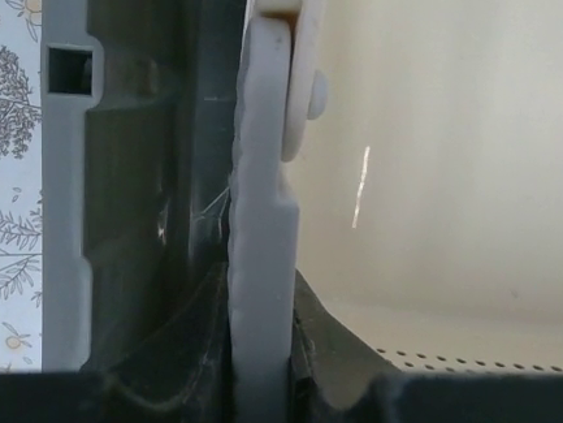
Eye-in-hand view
**Is it the point at [364, 315] or the point at [278, 138] that's closer to the camera?**
It's the point at [278, 138].

**Find the distance between the point at [375, 102] and the camera. [cm]**
27.1 centimeters or so.

**Now find how far the point at [278, 138] is from the point at [364, 315]. [cm]**
My estimate is 20.7 centimeters.

**Compute the depth of the point at [515, 168] in camera coordinates. [cm]**
Approximately 27.9 centimeters.

**What's the distance from my viewpoint to the point at [546, 204]? [cm]**
28.3 centimeters, roughly.

